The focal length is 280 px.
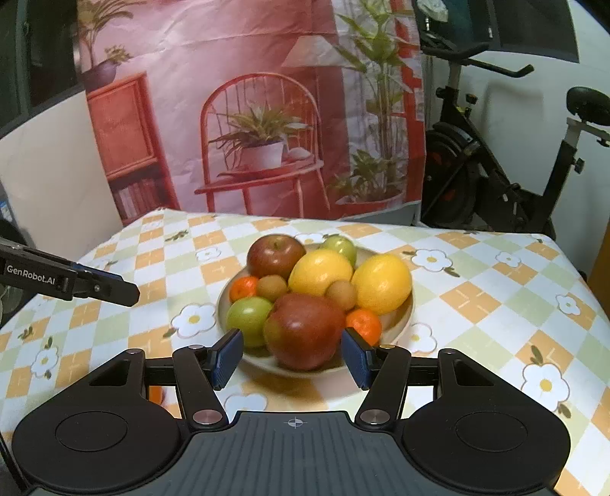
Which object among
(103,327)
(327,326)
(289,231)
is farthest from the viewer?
(289,231)

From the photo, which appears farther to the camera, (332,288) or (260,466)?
(332,288)

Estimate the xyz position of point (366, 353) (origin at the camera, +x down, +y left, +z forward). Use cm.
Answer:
(3.1, -2.7, 9.7)

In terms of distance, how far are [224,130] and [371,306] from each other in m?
0.79

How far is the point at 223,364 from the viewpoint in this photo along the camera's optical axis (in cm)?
10.0

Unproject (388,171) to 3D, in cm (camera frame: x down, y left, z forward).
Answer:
(-39.6, -39.9, 108.8)

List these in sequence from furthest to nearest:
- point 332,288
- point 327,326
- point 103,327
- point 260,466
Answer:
point 103,327 > point 332,288 > point 327,326 > point 260,466

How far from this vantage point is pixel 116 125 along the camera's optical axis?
666 millimetres

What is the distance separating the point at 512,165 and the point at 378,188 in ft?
2.29

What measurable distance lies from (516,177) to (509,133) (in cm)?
21.1

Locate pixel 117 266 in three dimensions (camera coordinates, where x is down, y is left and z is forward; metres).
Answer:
(-0.001, 0.308, 0.436)

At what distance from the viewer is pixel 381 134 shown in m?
0.99

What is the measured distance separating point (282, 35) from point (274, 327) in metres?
0.94

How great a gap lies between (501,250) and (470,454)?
40.9 cm

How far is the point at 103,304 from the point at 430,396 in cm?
41.6

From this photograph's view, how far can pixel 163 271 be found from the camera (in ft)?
1.32

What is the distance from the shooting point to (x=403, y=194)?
3.815ft

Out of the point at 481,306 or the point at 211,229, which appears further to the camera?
the point at 211,229

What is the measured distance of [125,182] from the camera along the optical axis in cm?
76.4

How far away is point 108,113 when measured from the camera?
2.087 ft

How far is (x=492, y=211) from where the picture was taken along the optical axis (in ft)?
3.14

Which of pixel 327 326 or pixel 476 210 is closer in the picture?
pixel 327 326

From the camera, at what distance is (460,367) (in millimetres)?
75
